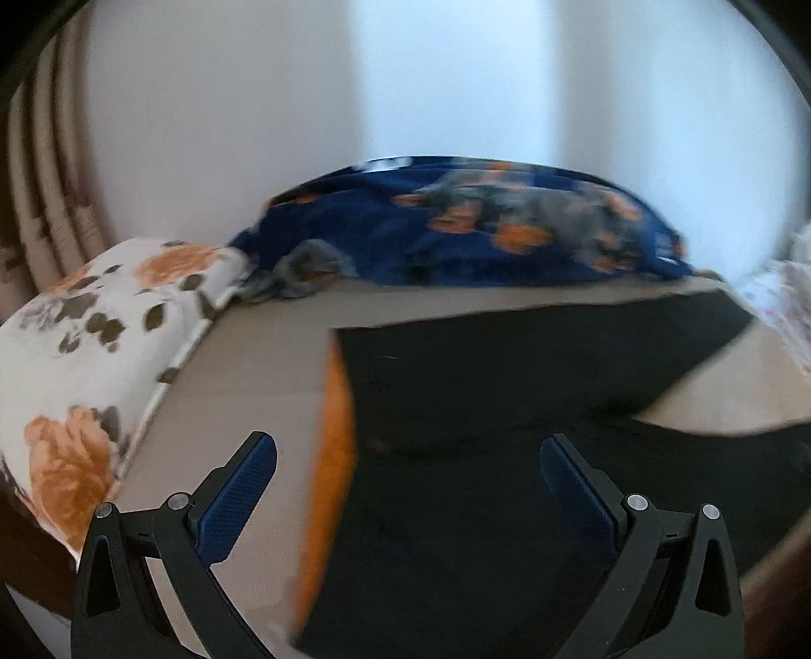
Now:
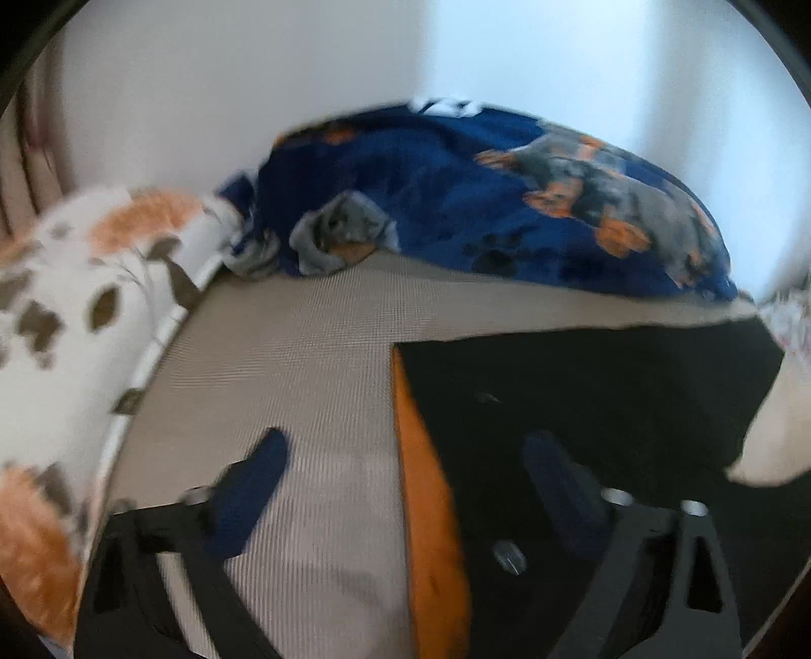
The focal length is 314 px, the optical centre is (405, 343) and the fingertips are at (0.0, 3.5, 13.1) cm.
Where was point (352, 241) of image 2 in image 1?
[318, 272]
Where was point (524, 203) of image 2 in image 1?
[429, 227]
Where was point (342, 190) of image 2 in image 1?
[306, 237]
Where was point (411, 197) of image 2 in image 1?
[350, 237]
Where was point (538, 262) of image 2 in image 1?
[450, 269]
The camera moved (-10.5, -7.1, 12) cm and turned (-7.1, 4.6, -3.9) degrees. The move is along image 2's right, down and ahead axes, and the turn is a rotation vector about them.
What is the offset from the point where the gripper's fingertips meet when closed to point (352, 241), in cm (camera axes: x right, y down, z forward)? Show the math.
Same point in image 1: (318, 272)
Lens distortion: small
Without the rotation = (318, 272) rotated by (7.1, -4.6, 3.9) degrees = (293, 220)
Parallax in x = 293 - 352 = -59 px
Pixels from centre = 293 - 405 = -112 px
Depth = (focal length * move right - pixels from centre * move ahead) / parallax = (314 * (-10.5) - (-112) * 12) / (-59) = (-3297 - (-1344)) / (-59) = -1953 / (-59) = 33.1 cm
Right of the camera ≈ -6.0 cm
Down from the camera ≈ -11.4 cm
Offset = (right, down, depth) - fingertips = (-6.0, -11.4, 33.1) - (0.0, 3.5, 13.1) = (-6.0, -14.9, 20.0) cm
Between the fingers? no
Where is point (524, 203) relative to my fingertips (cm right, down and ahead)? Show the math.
Same point in image 1: (429, 227)
Lens distortion: too large to triangulate
Depth ≈ 27.7 cm
Right of the camera ≈ 12.0 cm
Down from the camera ≈ -14.2 cm
Offset = (right, down, depth) - fingertips = (12.0, -14.2, 27.7) - (0.0, 3.5, 13.1) = (12.0, -17.7, 14.6) cm
Between the fingers? no
